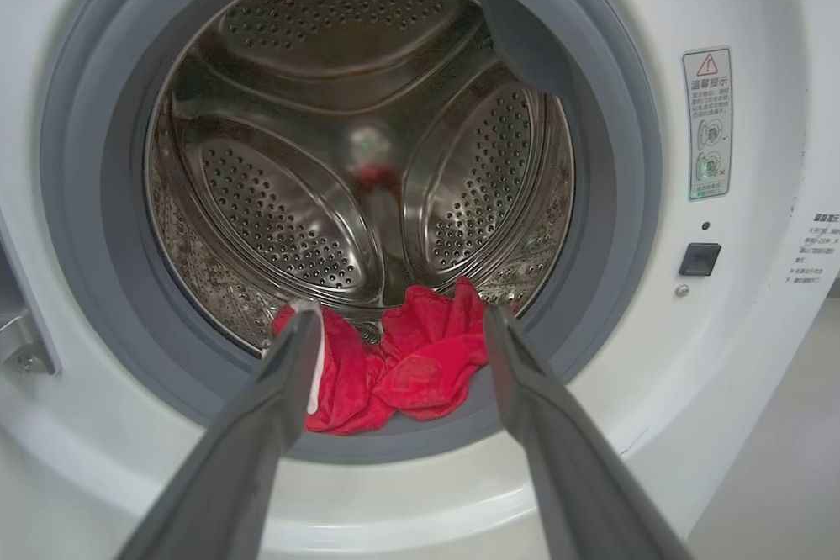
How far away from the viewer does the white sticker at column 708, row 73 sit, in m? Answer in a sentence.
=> In camera coordinates, the white sticker at column 708, row 73 has a depth of 0.205 metres.
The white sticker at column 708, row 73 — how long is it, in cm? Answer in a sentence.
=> The span of the white sticker at column 708, row 73 along its longest direction is 8.1 centimetres.
